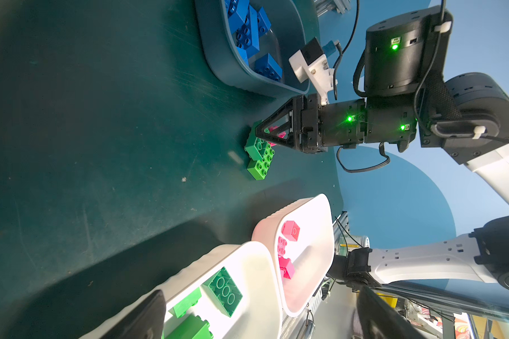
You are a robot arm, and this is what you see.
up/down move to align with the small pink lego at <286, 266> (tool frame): Down: 210mm
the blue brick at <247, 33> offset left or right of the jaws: Left: 20mm
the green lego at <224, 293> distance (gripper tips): 190mm
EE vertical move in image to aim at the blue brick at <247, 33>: Up
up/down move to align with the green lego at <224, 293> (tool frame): Down: 152mm
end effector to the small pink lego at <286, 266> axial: 192mm
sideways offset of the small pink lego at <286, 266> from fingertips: Right: 49mm
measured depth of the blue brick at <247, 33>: 308mm
